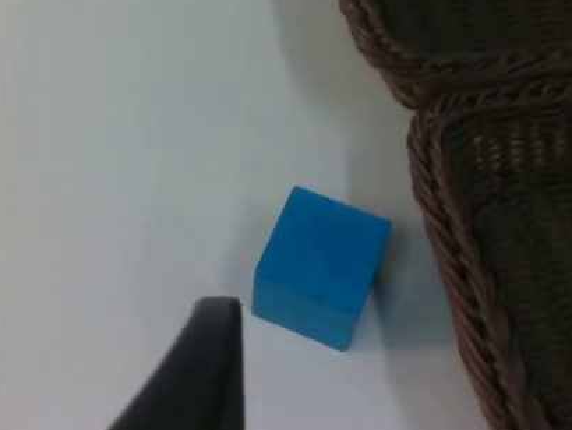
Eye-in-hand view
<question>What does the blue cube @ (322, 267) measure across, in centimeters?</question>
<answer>~5.0cm.</answer>
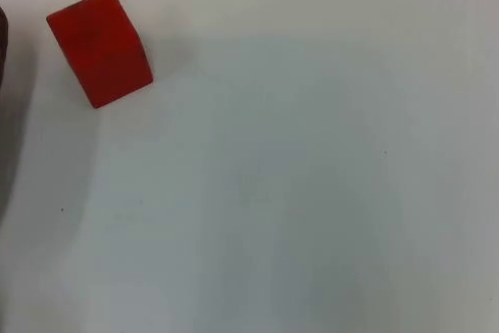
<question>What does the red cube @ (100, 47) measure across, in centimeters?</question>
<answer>~4.9cm.</answer>
